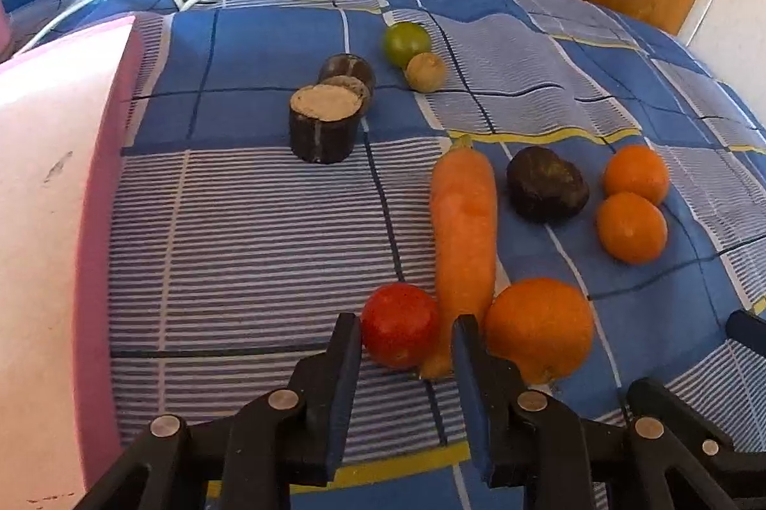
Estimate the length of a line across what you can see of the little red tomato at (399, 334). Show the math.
Actual span ~ 2.7 cm
Edge pixels: (396, 283), (402, 368)
Span in the image = sqrt((402 - 396)**2 + (368 - 283)**2) = 85 px
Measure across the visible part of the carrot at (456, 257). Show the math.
Actual span ~ 2.2 cm
Edge pixels: (435, 256), (495, 260)
Span in the image = sqrt((495 - 435)**2 + (260 - 256)**2) = 60 px
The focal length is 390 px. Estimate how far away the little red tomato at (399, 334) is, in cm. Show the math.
Distance from the camera = focal length * actual span / span in the image = 390 * 2.7 / 85 = 12.4 cm
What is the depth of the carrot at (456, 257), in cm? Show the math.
Distance from the camera = focal length * actual span / span in the image = 390 * 2.2 / 60 = 14.3 cm
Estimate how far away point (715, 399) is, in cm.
13.0
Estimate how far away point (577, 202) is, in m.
0.174
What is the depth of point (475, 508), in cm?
9.9
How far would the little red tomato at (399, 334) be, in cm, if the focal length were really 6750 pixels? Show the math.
Distance from the camera = focal length * actual span / span in the image = 6750 * 2.7 / 85 = 214.4 cm
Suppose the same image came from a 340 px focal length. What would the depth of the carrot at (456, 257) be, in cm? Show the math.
Distance from the camera = focal length * actual span / span in the image = 340 * 2.2 / 60 = 12.5 cm
